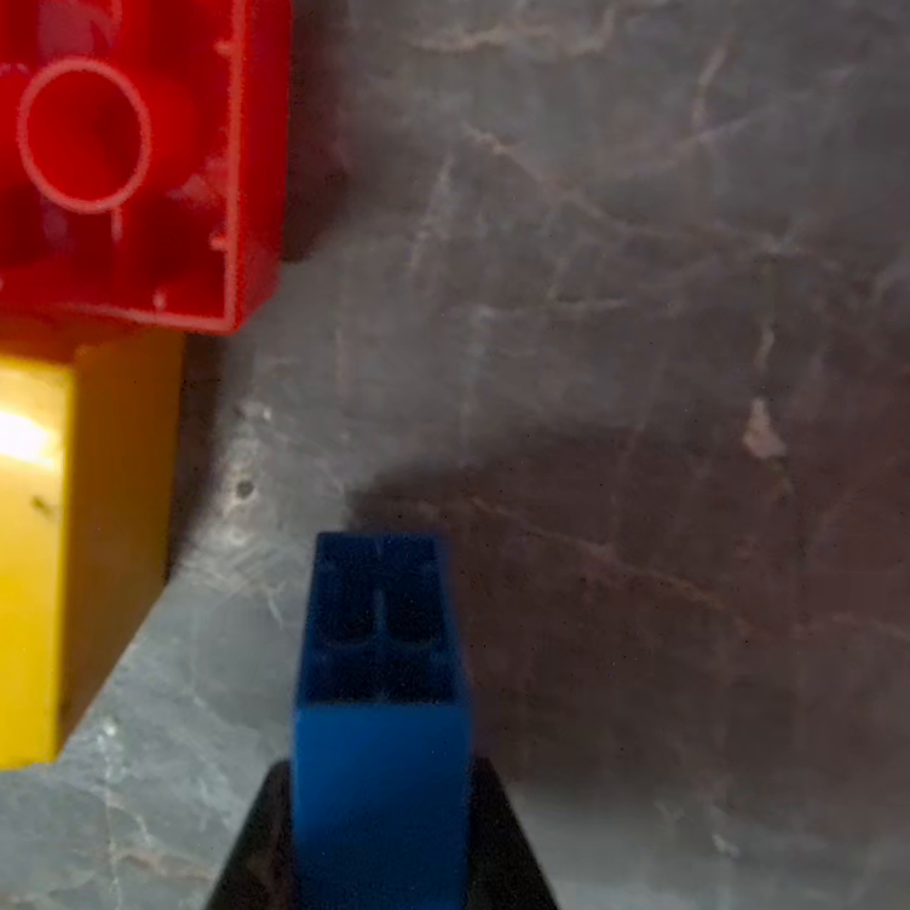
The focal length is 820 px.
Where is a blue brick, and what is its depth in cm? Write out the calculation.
Position in the image: (386, 693)
Endpoints: (291, 793), (469, 801)
Apparent span = sqrt((469 - 291)**2 + (801 - 793)**2) = 178 px
Real span ~ 1.6 cm
Depth = focal length * real span / apparent span = 820 * 1.6 / 178 = 7.4 cm
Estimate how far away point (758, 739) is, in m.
0.107
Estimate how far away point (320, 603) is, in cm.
8.7
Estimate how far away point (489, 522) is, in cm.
10.4
